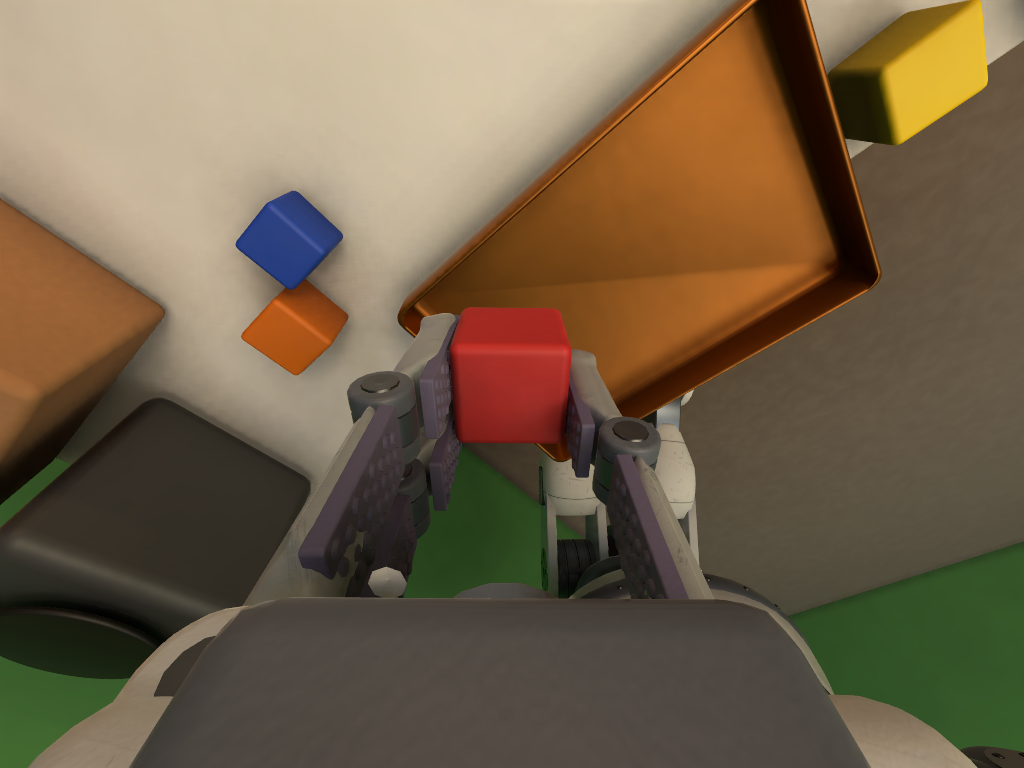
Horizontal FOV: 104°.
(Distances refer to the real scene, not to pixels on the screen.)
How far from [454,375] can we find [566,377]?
0.03 meters

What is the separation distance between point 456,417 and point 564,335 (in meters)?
0.04

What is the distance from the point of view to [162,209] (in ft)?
0.70

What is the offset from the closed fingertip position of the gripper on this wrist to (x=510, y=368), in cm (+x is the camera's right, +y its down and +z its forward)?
(0.0, -0.8, -2.2)

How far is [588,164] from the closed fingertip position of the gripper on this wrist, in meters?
0.14

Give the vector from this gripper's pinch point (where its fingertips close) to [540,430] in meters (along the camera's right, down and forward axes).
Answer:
(0.009, 0.010, -0.012)

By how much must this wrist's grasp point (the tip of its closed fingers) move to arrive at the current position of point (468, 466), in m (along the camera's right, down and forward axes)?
(-0.141, 0.265, 1.174)

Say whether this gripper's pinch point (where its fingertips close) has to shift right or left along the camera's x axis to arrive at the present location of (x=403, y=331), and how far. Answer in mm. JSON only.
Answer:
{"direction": "left", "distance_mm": 70}

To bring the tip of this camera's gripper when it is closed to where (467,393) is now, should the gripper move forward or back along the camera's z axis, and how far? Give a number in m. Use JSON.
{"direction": "back", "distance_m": 0.018}

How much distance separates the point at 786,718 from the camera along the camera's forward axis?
0.056ft

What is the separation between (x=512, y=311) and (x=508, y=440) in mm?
42

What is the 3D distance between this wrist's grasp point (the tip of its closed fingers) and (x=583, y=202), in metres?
0.14

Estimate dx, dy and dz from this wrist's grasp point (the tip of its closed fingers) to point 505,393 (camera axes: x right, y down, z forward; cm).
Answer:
(-0.1, -0.1, -1.9)

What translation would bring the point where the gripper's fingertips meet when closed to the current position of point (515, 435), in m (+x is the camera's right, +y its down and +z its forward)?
(0.002, 0.011, -0.011)

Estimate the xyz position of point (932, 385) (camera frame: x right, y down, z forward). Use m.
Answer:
(1.317, 0.005, 1.255)

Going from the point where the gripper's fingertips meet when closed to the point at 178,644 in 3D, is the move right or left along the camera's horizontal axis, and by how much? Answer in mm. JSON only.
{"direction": "left", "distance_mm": 35}

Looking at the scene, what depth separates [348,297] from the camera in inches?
9.61

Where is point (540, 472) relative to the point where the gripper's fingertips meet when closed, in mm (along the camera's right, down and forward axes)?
(48, 142, 529)

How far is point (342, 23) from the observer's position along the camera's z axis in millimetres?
171

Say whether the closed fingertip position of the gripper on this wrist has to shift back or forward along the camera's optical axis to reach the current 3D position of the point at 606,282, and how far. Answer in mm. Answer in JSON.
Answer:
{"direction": "forward", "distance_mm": 107}
